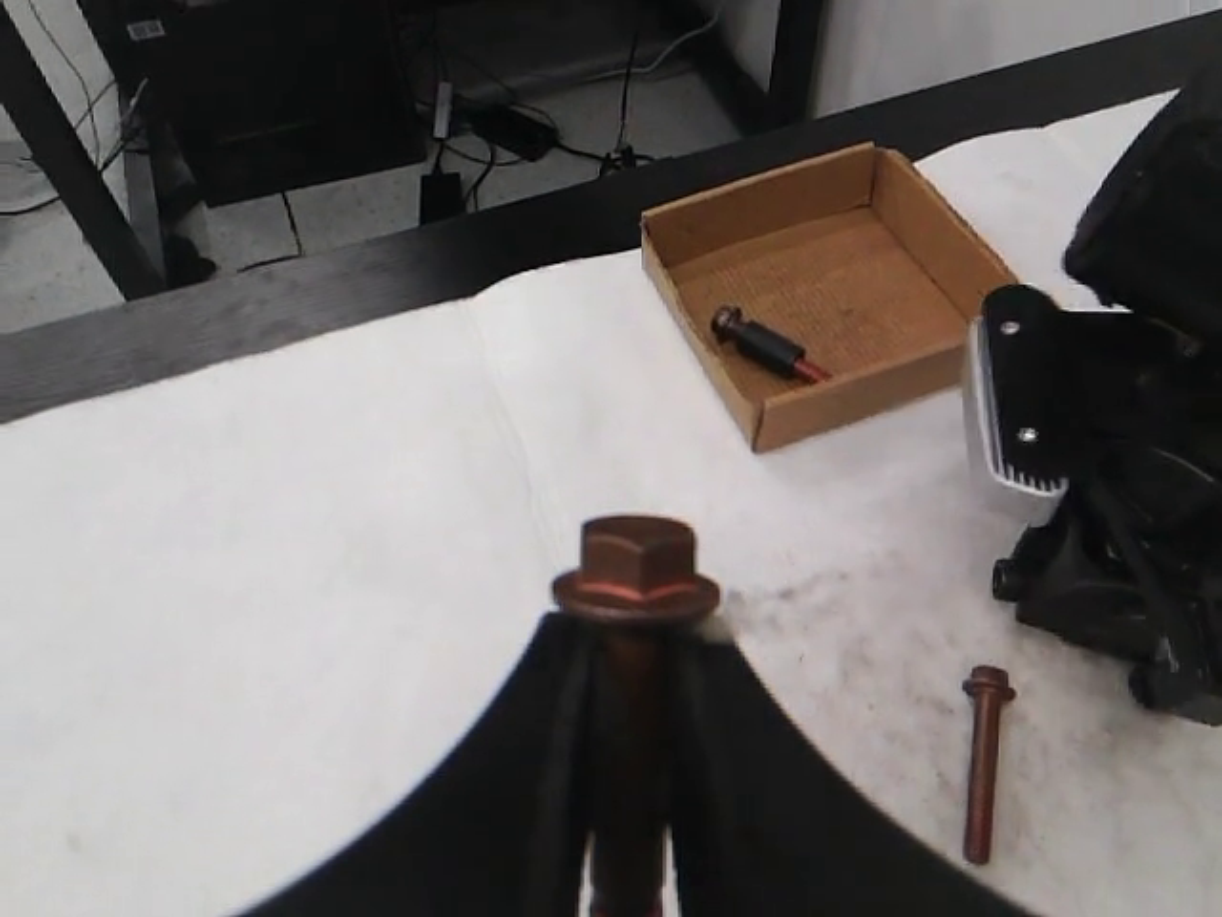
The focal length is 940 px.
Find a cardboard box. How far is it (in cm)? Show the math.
Location: (898, 203)
Endpoints: (685, 338), (982, 237)
Size in pixels = sqrt((982 - 685)^2 + (338 - 237)^2) = 314 px
True size ≈ 17.1 cm
Depth = focal length * true size / size in pixels = 940 * 17.1 / 314 = 51.2 cm
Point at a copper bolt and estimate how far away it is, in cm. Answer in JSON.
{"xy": [634, 574], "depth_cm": 10.8}
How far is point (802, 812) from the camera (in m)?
0.074
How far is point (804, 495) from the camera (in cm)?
46.2
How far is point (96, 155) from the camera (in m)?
1.786
